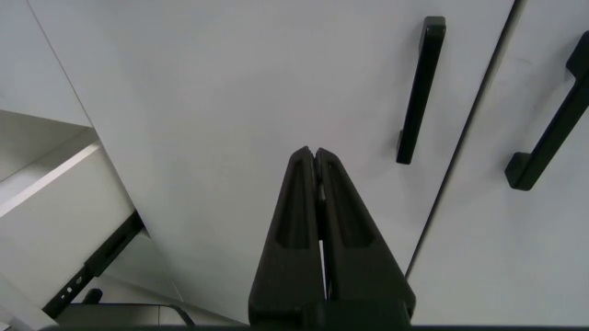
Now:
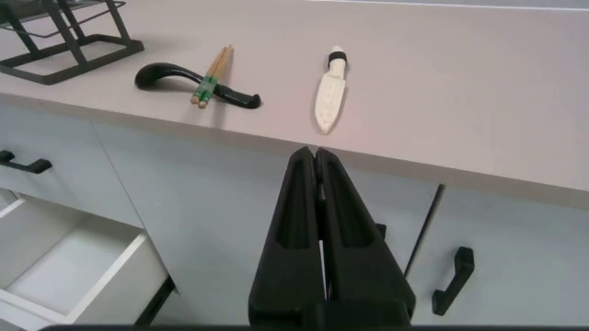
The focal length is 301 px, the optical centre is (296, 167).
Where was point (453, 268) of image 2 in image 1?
[560, 89]
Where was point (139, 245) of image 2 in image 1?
[88, 155]
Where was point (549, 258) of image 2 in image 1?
out of view
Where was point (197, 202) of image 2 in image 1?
[145, 41]
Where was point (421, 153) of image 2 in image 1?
out of view
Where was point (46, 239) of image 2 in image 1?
out of view
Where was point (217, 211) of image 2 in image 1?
[174, 51]
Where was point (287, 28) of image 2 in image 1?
out of view
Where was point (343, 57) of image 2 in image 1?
out of view
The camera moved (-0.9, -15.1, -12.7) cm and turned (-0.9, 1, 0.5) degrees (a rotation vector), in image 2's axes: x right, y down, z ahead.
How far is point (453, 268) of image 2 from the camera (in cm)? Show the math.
In image 1: (560, 89)
Lens distortion: small
Corrected for the turn = (560, 89) rotated by (0.9, -1, -0.5) degrees = (551, 83)
Disparity in y = 83 − 268 = -185 px
Pixels from centre = 83 − 167 = -84 px
Depth = (focal length × move down − pixels from centre × move ahead) / disparity = (301 × (-15.1) − (-84) × (-12.7)) / (-185) = (-4545.1 − 1066.8) / (-185) = -5611.9 / (-185) = 30.3 cm
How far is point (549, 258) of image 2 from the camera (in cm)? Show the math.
In image 1: out of view, so can't triangulate
Depth by eye ≈ 25.9 cm
